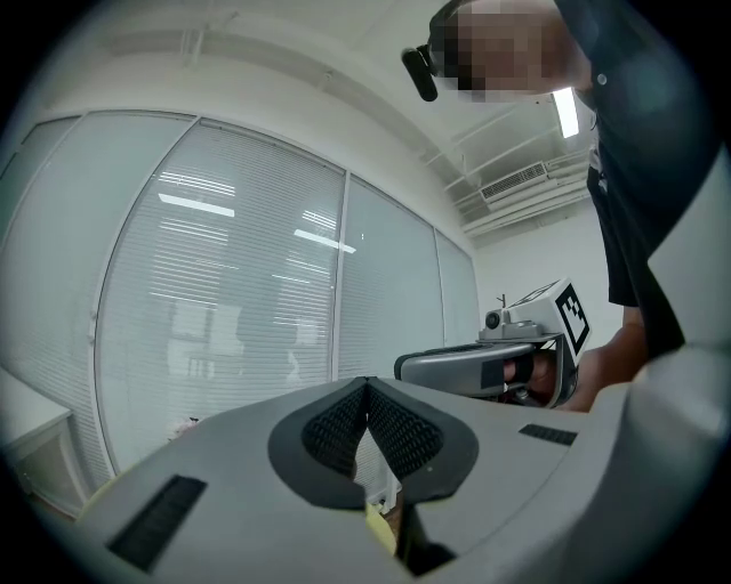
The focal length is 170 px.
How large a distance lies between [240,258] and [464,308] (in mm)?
2074

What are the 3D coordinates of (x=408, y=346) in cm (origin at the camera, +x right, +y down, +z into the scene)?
(28.7, 36.6, 114.4)

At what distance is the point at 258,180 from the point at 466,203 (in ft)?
9.283

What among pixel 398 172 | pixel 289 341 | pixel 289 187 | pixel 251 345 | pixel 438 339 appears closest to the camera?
pixel 251 345

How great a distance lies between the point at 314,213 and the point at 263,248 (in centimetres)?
35.8

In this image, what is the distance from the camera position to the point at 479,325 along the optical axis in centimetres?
207.1

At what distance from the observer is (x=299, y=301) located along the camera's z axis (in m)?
0.774

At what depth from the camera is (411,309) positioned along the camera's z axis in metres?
1.231

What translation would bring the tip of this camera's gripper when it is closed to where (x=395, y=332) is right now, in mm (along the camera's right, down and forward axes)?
(181, 201, 983)

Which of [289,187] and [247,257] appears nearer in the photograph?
[247,257]

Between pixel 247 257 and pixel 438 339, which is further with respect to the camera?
pixel 438 339

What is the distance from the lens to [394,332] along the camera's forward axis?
3.560ft

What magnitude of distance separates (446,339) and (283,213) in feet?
5.133

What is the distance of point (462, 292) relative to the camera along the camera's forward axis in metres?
1.866

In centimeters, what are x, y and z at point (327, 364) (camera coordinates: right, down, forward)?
(-19.0, 34.5, 78.9)

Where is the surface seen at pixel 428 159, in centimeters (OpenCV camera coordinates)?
(86.4, -187.1, 196.5)

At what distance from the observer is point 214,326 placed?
0.541 metres

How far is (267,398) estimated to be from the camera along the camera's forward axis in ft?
1.974

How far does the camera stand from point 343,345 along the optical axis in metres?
0.854

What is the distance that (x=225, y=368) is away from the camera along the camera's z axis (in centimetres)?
53.4

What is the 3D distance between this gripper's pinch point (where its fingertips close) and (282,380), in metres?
0.736

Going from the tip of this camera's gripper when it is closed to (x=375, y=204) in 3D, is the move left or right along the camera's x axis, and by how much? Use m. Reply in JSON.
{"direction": "right", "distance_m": 0.057}

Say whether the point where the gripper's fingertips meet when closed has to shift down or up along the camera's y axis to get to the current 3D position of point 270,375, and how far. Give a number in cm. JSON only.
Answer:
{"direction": "down", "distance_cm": 29.6}

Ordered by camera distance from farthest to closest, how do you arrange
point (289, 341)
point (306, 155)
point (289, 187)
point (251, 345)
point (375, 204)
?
point (375, 204) > point (306, 155) > point (289, 187) > point (289, 341) > point (251, 345)

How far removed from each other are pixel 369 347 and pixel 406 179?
169.1cm

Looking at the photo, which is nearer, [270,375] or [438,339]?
[270,375]

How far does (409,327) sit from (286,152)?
1.436m
